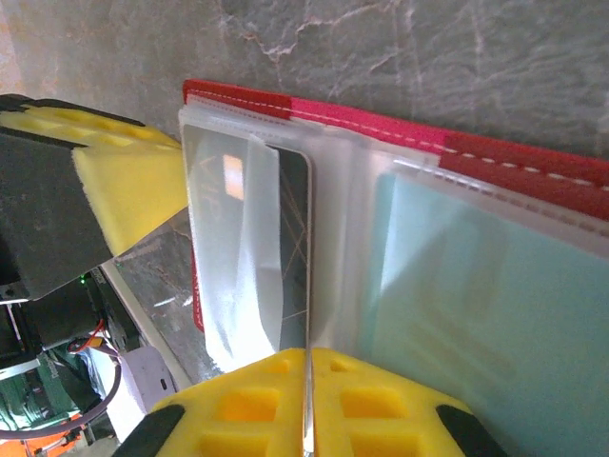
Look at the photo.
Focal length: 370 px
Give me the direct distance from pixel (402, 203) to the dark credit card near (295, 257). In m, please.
0.03 m.

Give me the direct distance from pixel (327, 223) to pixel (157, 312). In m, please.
0.21 m.

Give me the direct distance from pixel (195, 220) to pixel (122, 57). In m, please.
0.11 m.

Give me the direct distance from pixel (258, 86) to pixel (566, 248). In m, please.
0.08 m.

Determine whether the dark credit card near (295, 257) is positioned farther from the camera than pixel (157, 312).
No.

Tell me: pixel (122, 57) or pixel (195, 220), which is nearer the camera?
Pixel (195, 220).

